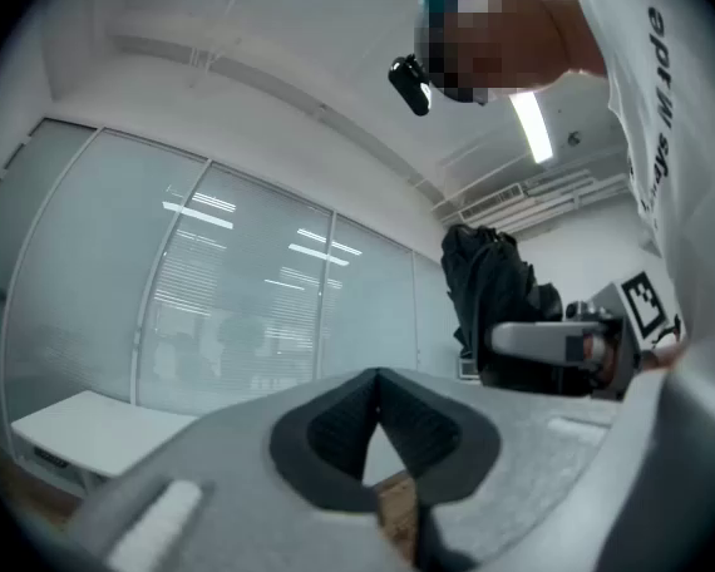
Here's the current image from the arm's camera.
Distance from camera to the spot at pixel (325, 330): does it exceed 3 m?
No
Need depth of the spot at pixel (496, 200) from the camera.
2.45 m
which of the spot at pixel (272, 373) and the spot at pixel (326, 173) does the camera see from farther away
The spot at pixel (326, 173)
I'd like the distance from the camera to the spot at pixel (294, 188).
1.53 m
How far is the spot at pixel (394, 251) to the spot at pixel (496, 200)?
2.03 m
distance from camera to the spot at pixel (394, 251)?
2.24 m
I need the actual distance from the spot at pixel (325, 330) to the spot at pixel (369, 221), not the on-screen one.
1.29 m
